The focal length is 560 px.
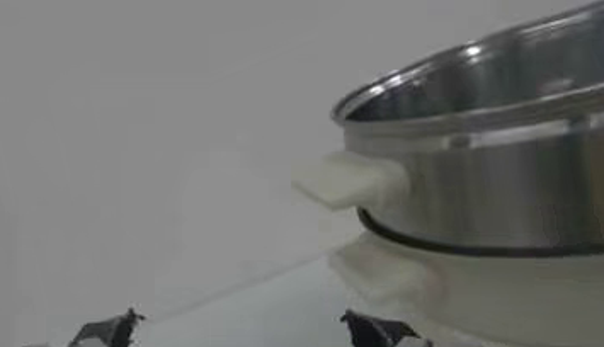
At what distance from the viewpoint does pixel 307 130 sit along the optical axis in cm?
69.7

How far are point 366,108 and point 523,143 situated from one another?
171mm

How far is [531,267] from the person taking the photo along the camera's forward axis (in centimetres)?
28.6

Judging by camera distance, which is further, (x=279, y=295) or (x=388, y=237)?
(x=279, y=295)

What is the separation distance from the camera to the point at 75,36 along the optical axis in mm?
596

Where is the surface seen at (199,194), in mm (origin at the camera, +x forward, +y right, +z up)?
(673, -126, -26)

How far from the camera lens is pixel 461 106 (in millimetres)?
482

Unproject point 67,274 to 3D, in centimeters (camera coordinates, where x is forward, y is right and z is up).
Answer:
(64.4, -28.6, -12.3)

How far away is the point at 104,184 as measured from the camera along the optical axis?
637mm

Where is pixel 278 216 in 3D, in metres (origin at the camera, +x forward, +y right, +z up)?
(0.708, -0.032, -0.055)

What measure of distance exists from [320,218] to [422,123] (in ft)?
1.452

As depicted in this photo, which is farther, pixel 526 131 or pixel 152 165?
pixel 152 165

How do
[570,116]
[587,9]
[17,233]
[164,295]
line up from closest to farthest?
[570,116] < [587,9] < [17,233] < [164,295]

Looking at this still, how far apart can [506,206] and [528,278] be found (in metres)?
0.038

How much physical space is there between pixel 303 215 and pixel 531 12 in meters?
0.377

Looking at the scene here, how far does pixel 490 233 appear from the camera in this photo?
0.956ft

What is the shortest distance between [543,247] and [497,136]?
57 millimetres

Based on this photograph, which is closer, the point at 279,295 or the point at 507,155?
the point at 507,155

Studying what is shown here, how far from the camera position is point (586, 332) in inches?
11.30

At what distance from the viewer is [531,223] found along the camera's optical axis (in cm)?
27.8

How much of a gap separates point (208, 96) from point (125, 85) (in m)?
0.097

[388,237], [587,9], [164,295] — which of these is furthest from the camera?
[164,295]

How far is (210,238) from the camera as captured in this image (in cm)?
68.8
